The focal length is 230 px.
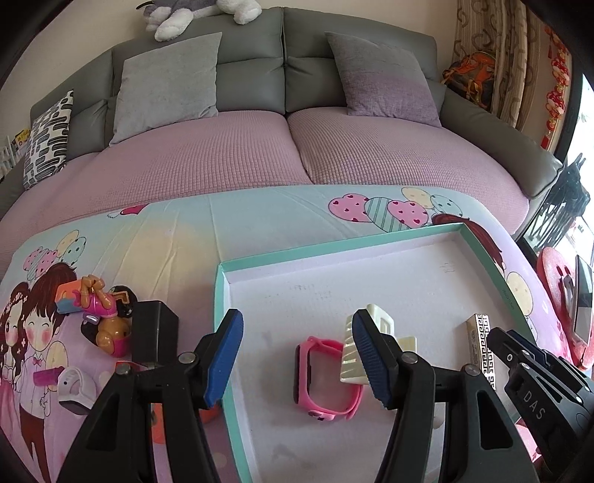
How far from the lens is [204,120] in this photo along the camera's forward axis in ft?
1.826

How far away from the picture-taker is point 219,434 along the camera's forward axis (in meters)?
0.126

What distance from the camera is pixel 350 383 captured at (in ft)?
0.450

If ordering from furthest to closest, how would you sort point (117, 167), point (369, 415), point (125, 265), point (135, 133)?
point (135, 133)
point (117, 167)
point (125, 265)
point (369, 415)

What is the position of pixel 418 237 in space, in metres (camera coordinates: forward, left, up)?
(0.229, -0.137, 0.020)

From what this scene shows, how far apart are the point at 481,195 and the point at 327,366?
55.4cm

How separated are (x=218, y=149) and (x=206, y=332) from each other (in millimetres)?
379

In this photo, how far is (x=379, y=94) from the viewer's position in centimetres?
57.0

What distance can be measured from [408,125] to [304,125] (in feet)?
1.103

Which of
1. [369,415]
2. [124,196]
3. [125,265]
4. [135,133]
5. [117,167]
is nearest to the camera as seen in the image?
[369,415]

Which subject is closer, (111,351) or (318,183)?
(111,351)

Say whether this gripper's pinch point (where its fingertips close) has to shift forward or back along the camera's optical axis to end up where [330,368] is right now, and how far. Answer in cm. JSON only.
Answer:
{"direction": "forward", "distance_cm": 3.0}

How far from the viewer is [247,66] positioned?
61.3 centimetres

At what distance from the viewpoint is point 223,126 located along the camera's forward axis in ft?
1.690

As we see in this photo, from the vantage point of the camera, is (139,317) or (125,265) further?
(125,265)

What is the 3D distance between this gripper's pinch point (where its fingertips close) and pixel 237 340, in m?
0.040

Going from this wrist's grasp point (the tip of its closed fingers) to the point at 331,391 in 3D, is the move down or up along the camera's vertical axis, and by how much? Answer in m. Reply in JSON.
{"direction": "down", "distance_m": 0.067}

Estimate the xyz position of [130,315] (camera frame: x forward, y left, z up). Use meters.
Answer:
(0.180, 0.167, -0.060)

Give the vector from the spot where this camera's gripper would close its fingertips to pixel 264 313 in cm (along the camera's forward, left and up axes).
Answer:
(6.1, 2.7, -1.5)

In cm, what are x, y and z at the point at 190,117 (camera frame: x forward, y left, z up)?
(55.9, 32.7, 42.9)

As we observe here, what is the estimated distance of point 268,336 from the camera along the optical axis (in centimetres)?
17.8

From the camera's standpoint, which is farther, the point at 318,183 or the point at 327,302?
the point at 318,183

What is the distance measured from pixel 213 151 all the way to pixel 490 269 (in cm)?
50.5

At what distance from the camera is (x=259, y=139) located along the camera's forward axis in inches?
18.22

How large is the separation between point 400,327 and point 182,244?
24.4 centimetres

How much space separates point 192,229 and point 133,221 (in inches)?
4.40

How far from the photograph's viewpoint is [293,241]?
0.807ft
